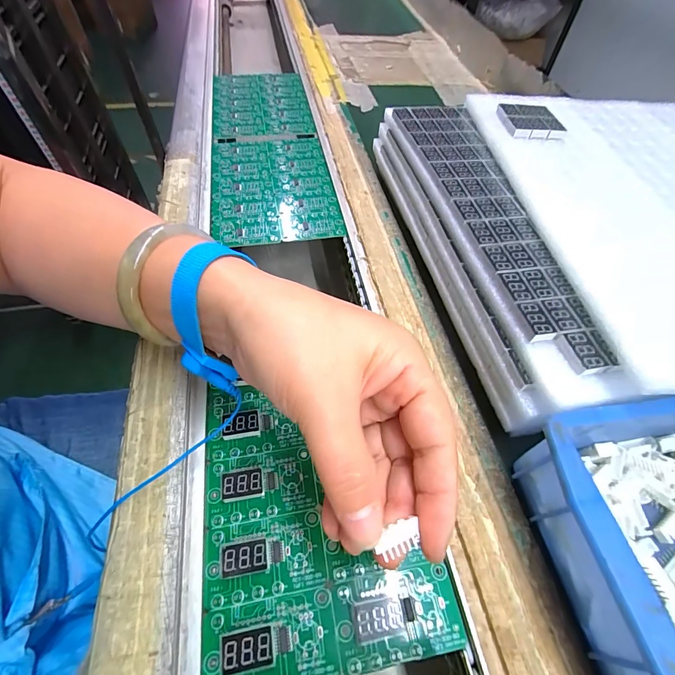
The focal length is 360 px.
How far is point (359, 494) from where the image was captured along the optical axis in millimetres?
130

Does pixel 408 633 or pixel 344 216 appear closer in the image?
pixel 408 633

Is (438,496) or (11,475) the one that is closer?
(438,496)

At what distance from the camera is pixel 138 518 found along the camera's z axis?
18.9 centimetres

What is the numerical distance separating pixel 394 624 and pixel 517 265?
0.682 ft

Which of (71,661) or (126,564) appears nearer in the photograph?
(126,564)

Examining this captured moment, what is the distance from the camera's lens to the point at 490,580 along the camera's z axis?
181 millimetres

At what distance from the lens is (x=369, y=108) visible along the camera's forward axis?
0.483 meters

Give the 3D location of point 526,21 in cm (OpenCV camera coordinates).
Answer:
(102.8, -171.7, 195.3)

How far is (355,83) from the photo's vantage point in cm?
53.8

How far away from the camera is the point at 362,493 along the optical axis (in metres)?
0.130

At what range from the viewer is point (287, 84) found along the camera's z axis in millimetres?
539

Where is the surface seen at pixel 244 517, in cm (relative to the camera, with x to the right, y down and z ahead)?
(-5.2, 10.1, 20.2)

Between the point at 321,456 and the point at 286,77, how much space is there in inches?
24.26

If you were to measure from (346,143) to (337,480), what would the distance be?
1.349 feet

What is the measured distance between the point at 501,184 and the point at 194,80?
1.554ft

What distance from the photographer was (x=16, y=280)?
0.758 ft

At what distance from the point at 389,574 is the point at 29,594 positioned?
0.280 metres

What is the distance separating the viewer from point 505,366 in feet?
0.677

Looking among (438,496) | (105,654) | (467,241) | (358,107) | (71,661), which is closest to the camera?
(438,496)

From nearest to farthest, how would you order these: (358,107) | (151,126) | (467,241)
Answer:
(467,241)
(358,107)
(151,126)

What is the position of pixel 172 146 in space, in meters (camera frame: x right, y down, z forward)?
(-0.186, -0.215, 0.405)

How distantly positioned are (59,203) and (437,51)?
70.9 cm
